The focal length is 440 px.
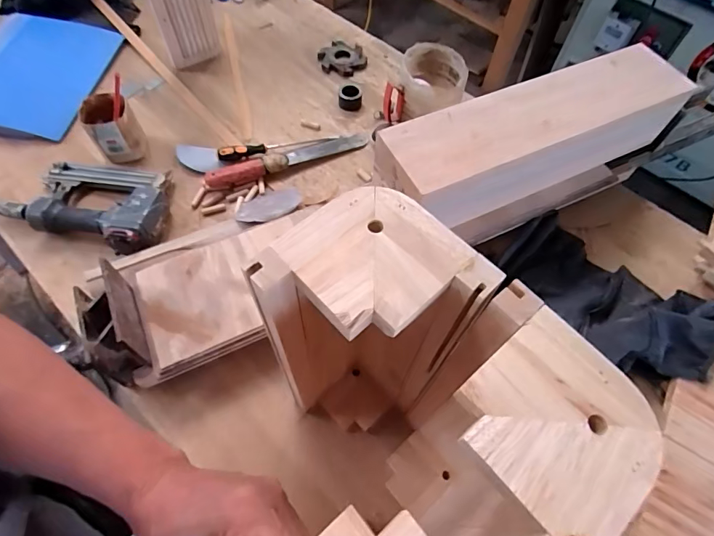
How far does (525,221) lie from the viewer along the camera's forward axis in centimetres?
68.7

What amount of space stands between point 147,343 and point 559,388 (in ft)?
1.607

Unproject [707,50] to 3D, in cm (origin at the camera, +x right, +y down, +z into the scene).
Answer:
(108.1, -67.1, 130.9)

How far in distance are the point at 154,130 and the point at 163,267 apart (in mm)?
338

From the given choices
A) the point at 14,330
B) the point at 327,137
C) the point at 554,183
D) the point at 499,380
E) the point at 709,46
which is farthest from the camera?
the point at 709,46

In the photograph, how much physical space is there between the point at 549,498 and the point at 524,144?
0.481m

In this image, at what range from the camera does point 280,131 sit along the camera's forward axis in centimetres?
83.0

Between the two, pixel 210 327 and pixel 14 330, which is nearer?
pixel 14 330

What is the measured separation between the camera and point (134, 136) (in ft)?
2.422

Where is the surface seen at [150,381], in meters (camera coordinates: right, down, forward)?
(-0.259, 0.142, 0.558)

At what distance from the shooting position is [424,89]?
72.5cm

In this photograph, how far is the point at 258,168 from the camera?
75.2cm

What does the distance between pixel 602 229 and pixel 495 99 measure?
0.305m

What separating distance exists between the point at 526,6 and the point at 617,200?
1.337 metres

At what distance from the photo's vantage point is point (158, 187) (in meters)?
0.702

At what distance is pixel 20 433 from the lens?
29.6cm

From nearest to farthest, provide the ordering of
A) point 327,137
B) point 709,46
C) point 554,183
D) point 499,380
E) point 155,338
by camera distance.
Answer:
point 499,380, point 155,338, point 554,183, point 327,137, point 709,46

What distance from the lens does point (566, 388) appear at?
24.4cm

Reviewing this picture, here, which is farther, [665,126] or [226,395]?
[665,126]

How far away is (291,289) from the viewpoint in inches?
11.43

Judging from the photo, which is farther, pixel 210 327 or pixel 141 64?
pixel 141 64

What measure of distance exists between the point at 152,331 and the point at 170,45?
0.607 meters

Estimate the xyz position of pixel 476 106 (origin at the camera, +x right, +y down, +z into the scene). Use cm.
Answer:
(16.9, -23.0, 61.0)
